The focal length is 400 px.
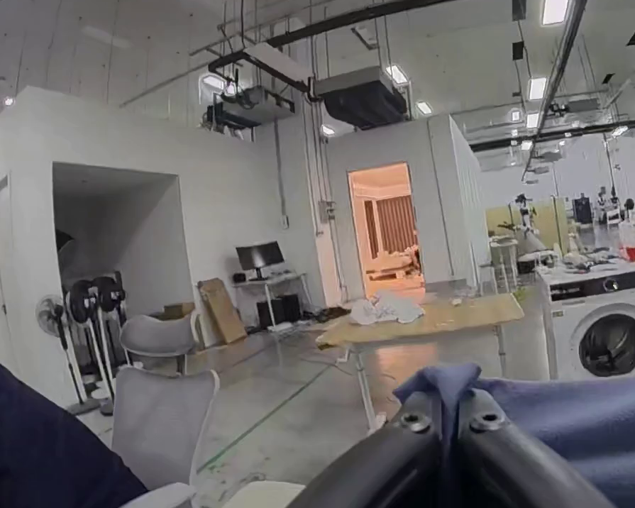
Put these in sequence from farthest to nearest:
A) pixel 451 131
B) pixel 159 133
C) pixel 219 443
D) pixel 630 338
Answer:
pixel 451 131 → pixel 159 133 → pixel 219 443 → pixel 630 338

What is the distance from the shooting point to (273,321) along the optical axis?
5.940 meters

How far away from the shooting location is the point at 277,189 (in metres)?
6.985

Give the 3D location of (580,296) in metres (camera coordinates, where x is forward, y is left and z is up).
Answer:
(1.533, -1.164, -0.216)

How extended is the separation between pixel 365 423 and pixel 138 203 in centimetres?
466.3

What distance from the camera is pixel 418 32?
7213 millimetres

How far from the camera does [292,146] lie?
22.348 ft

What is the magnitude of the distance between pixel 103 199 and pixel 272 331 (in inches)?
133.98

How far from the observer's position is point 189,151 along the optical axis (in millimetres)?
5555

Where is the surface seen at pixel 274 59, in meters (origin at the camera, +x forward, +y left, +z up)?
(4.505, 0.624, 2.276)

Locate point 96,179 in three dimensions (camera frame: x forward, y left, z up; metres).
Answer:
(4.767, 2.896, 0.852)

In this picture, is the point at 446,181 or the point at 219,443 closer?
the point at 219,443

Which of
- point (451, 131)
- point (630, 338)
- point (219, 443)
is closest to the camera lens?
point (630, 338)

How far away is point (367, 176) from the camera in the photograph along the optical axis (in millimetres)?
7382

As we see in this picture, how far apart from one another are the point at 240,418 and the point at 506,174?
7220mm

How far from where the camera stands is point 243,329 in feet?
18.990

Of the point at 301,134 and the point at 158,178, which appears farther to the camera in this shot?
the point at 301,134

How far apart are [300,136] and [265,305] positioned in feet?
9.358

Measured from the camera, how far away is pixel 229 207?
6156 millimetres

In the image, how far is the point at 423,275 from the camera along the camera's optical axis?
669.6 cm

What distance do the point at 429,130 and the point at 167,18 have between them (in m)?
5.146

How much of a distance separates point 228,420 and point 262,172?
15.698 feet

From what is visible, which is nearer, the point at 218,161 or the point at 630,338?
the point at 630,338
